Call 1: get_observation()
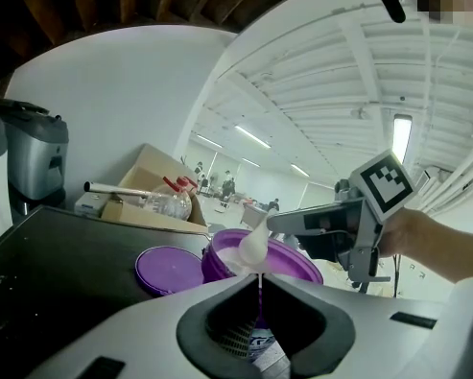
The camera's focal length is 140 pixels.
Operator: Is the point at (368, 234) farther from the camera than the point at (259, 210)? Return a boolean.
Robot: false
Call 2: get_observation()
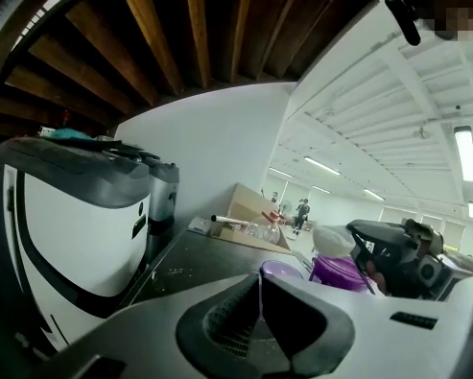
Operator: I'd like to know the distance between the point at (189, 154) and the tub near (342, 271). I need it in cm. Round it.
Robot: 155 cm
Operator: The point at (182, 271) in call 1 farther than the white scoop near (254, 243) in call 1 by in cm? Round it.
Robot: 8 cm
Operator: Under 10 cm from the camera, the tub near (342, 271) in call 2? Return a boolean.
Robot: false
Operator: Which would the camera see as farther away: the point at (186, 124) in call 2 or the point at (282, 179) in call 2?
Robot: the point at (282, 179) in call 2
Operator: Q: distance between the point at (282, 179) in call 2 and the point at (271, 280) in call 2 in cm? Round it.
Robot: 603 cm
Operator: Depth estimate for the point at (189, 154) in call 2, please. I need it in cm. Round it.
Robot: 150 cm
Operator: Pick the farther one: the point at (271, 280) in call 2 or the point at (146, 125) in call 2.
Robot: the point at (146, 125) in call 2
